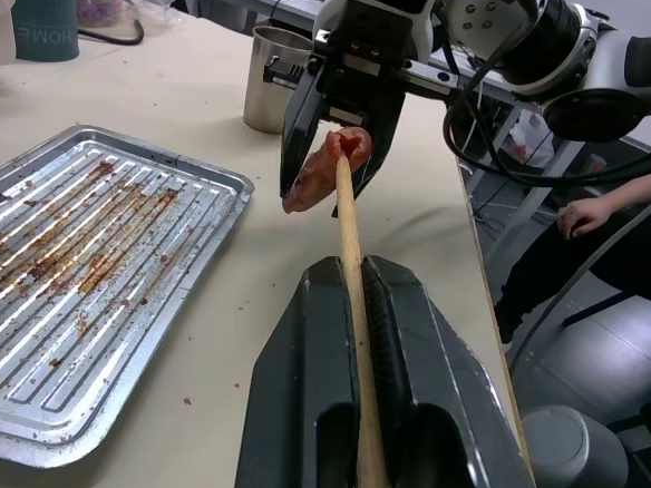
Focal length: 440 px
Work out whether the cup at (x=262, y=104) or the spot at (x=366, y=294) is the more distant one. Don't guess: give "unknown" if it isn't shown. The cup at (x=262, y=104).
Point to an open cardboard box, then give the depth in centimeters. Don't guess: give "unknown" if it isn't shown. unknown
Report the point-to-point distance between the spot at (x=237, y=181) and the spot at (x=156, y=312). Roughly 13.9 centimetres.
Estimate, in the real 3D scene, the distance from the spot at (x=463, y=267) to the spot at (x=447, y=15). Roughly 17.8 centimetres.
